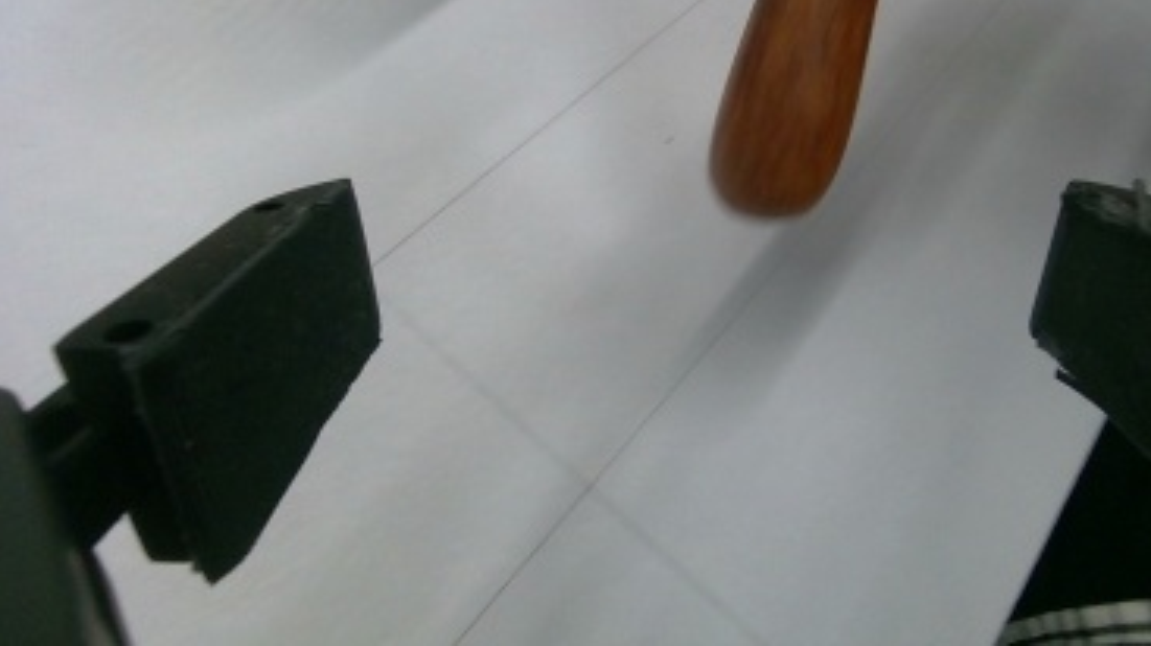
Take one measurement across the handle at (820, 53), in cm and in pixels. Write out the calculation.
Actual size ≈ 2.6 cm
Opposite edges: (744, 34), (863, 64)
Size in the image = √((863 − 744)² + (64 − 34)²) = 123 px
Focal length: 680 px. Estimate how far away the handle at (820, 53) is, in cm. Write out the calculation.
Distance = focal length × actual size ÷ size in the image = 680 × 2.6 ÷ 123 = 14.4 cm
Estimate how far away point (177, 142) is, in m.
0.217
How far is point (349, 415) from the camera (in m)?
0.186
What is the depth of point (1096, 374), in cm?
8.1
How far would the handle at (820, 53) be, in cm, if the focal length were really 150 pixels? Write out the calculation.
Distance = focal length × actual size ÷ size in the image = 150 × 2.6 ÷ 123 = 3.2 cm
